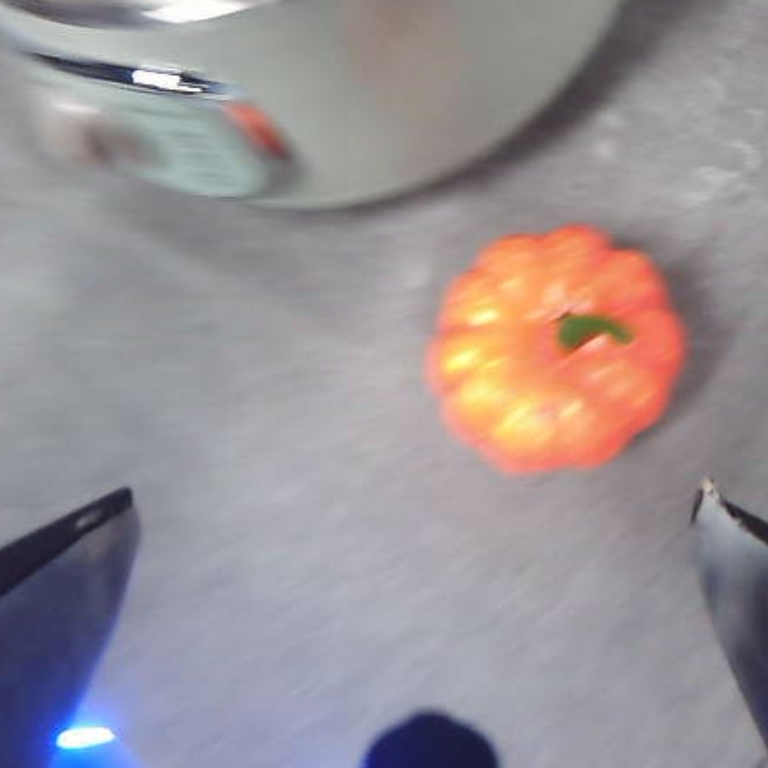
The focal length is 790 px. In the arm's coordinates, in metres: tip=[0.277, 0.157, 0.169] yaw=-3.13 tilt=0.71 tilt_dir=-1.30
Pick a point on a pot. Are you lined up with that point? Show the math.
Pot: pixel (317, 64)
Going straight down, the gripper lands at: (505, 565)
Gap right in the image ≈ -0.040 m
Gap up in the image ≈ 0.131 m
Image right, in the arm's axes = (cos(yaw), sin(yaw)) = (cos(-3.13), sin(-3.13)) = (-1.000, -0.012)
Image up, in the arm's axes = (-sin(yaw), cos(yaw)) = (0.012, -1.000)
Move = gap right * image right + gap up * image up = -0.040 * (-1.000, -0.012) + 0.131 * (0.012, -1.000) = (0.042, -0.131) m
New position = tip + move = (0.277, 0.157) + (0.042, -0.131) = (0.319, 0.026) m
Distance to move = sqrt(0.042^2 + (-0.131)^2) = 0.138 m
Lined up (within 0.02 m)? 0.138 >= 0.02, so no
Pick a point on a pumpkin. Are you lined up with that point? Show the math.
Pumpkin: pixel (559, 347)
Going straight down, the gripper lands at: (505, 565)
Gap right in the image ≈ 0.023 m
Gap up in the image ≈ 0.063 m
Image right, in the arm's axes = (cos(yaw), sin(yaw)) = (cos(-3.13), sin(-3.13)) = (-1.000, -0.012)
Image up, in the arm's axes = (-sin(yaw), cos(yaw)) = (0.012, -1.000)
Move = gap right * image right + gap up * image up = 0.023 * (-1.000, -0.012) + 0.063 * (0.012, -1.000) = (-0.022, -0.063) m
New position = tip + move = (0.277, 0.157) + (-0.022, -0.063) = (0.255, 0.094) m
Distance to move = sqrt((-0.022)^2 + (-0.063)^2) = 0.067 m
Lined up (within 0.02 m)? 0.067 >= 0.02, so no
